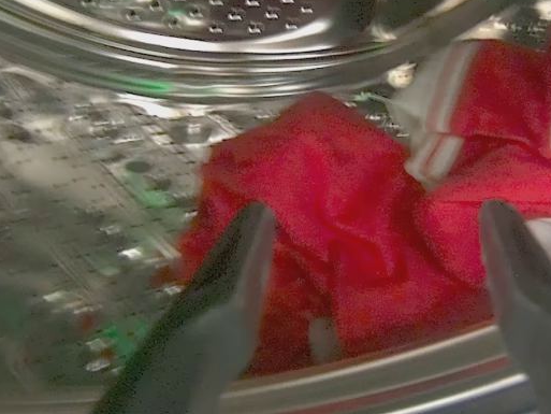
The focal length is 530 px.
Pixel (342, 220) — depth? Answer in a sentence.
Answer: The distance between the lens and pixel (342, 220) is 23.0 cm.
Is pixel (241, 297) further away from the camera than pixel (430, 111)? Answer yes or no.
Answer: no
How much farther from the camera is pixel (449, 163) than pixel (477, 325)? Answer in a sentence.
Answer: The difference in camera distance, pixel (449, 163) minus pixel (477, 325), is 6.0 cm.
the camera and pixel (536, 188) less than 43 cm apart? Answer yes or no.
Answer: yes
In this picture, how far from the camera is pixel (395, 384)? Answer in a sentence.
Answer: In camera coordinates, pixel (395, 384) has a depth of 16.9 cm.
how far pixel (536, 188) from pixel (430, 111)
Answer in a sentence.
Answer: The estimated distance from pixel (430, 111) to pixel (536, 188) is 7.3 cm.
